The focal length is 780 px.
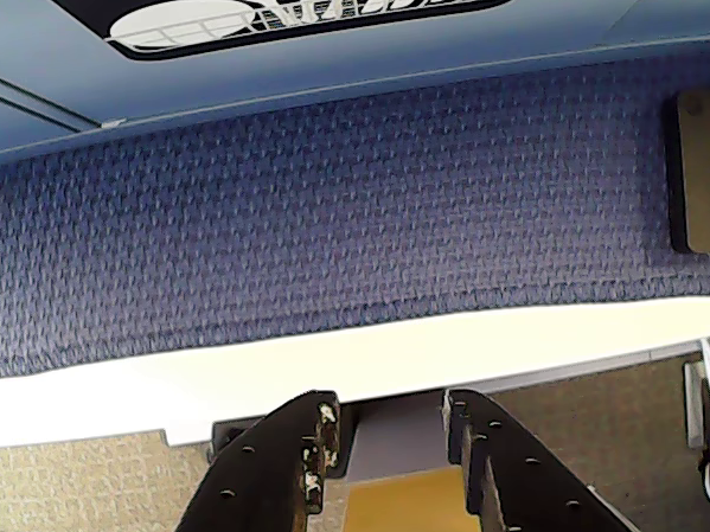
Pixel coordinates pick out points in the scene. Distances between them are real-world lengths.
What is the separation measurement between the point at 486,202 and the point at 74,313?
0.612 feet

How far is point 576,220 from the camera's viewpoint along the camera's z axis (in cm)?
32.7

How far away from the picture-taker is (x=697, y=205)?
309mm

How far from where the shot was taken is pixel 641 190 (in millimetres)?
325

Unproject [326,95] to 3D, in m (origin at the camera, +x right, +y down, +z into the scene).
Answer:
(-0.012, -0.072, 0.326)

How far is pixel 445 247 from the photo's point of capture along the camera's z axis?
1.084ft

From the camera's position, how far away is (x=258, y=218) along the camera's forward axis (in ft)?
1.09

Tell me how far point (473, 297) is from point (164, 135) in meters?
0.15

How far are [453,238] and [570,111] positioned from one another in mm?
73

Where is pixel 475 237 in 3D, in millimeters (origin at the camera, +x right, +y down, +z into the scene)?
(51, -12, 330)

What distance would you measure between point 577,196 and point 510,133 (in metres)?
0.04

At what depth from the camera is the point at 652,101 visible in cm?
32.1

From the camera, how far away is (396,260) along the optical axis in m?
0.33

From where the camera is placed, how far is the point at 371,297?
0.33 m

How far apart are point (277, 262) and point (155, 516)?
0.89 m

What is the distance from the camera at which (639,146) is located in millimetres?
323

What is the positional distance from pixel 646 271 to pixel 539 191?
0.06 meters

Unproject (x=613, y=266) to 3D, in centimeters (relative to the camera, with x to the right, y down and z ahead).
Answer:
(11.1, 0.0, 32.9)
